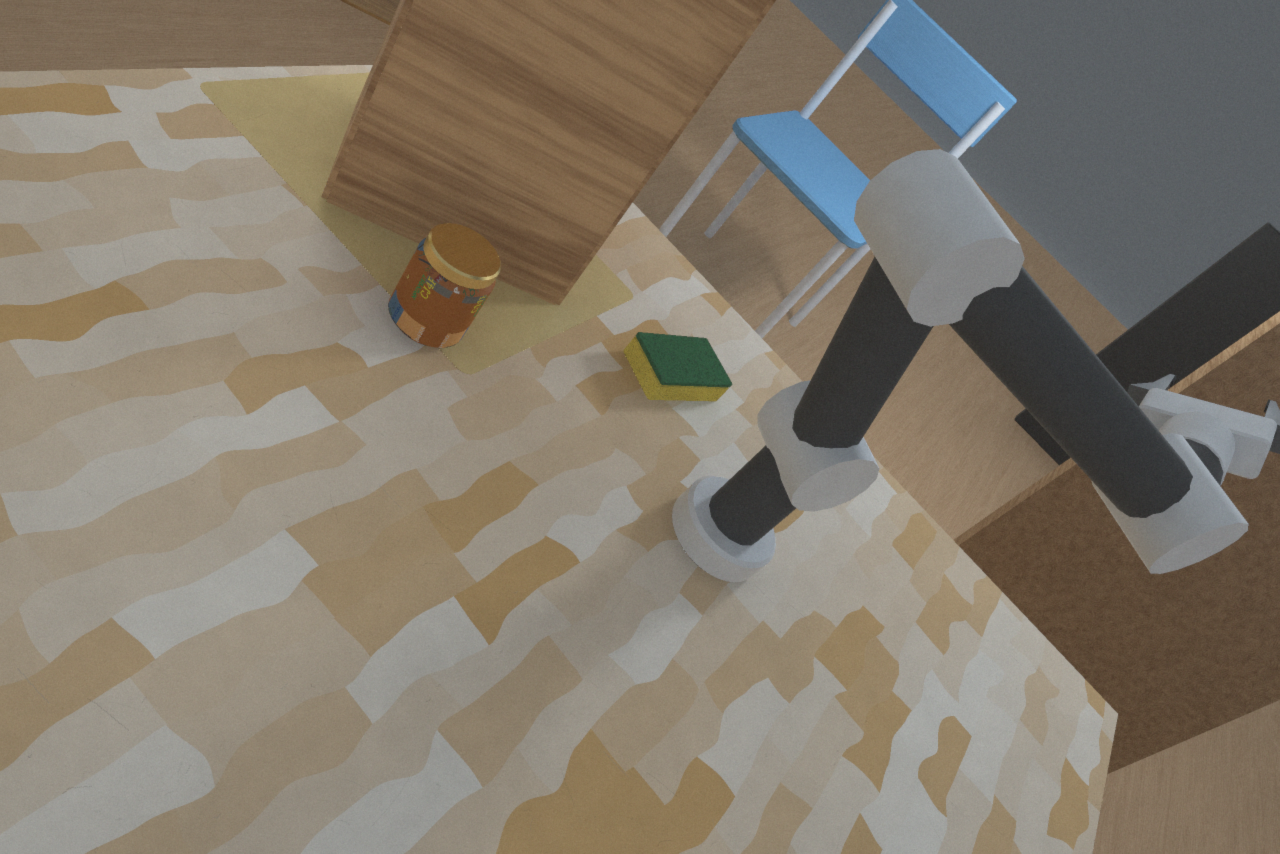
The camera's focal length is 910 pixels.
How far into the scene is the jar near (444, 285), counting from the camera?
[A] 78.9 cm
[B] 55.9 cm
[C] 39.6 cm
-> A
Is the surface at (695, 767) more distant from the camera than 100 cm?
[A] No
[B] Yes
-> A
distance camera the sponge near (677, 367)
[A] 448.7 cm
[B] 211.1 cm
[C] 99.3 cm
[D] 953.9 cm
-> C
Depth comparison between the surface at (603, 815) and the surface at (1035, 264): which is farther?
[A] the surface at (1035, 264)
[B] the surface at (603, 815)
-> A
